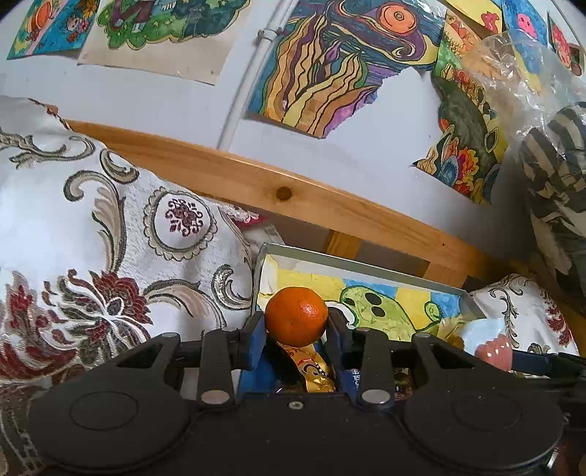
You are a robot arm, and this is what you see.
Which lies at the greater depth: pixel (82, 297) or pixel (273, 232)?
As for pixel (82, 297) and pixel (273, 232), the farther away is pixel (273, 232).
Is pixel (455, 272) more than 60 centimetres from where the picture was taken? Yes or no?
No.
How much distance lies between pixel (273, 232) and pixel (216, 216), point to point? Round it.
The Euclidean distance from pixel (273, 232) to pixel (216, 216) measures 11 centimetres.
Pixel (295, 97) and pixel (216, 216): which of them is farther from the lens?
Ranking pixel (295, 97) and pixel (216, 216) by depth, the farther comes out as pixel (295, 97).
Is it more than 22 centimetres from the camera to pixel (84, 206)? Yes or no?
No.
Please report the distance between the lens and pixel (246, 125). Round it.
Pixel (246, 125) is at a depth of 36 centimetres.
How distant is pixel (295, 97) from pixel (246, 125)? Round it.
The distance of pixel (246, 125) from pixel (295, 97) is about 8 centimetres.
